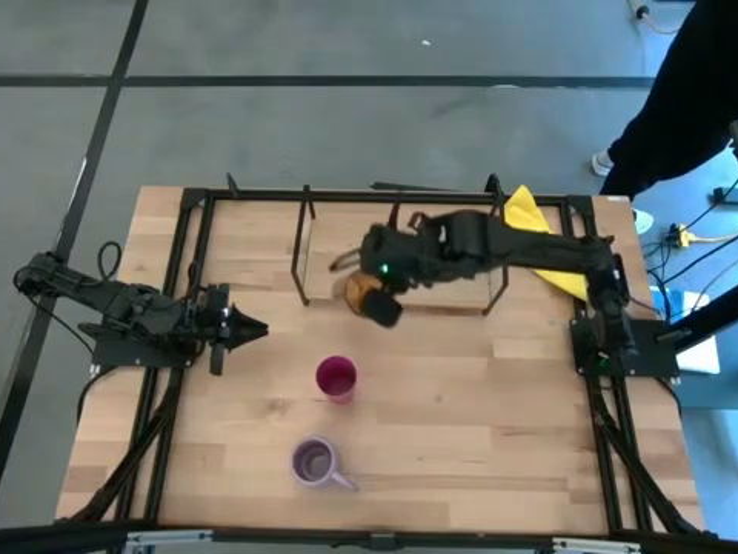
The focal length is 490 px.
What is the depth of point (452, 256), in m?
0.599
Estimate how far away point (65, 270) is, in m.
0.874
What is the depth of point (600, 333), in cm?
91.2
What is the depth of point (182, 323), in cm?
85.5
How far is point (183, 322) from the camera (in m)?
0.856
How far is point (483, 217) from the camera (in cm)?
60.4
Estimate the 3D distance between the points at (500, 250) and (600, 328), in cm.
43.8
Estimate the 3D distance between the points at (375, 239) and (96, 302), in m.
0.536
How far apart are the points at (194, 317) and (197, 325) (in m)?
0.019
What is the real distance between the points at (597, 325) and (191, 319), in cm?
74.1
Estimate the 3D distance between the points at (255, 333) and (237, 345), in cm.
4.1
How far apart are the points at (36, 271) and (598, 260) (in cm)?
92.7
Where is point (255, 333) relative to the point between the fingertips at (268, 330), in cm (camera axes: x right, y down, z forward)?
-1.8, 0.3, -2.3
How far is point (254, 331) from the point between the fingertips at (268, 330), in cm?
3.0
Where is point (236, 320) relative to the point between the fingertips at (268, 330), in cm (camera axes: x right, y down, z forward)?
-5.7, -1.9, -1.4
